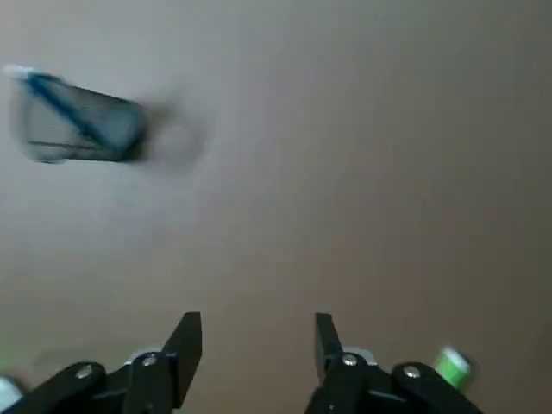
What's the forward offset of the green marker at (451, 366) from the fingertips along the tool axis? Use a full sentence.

The remaining forward travel before the fingers are even with the green marker at (451, 366) is 15.0 centimeters.

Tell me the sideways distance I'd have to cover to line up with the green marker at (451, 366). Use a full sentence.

Lining my fingers up with the green marker at (451, 366) takes a sideways move of 17.5 centimeters to the right.

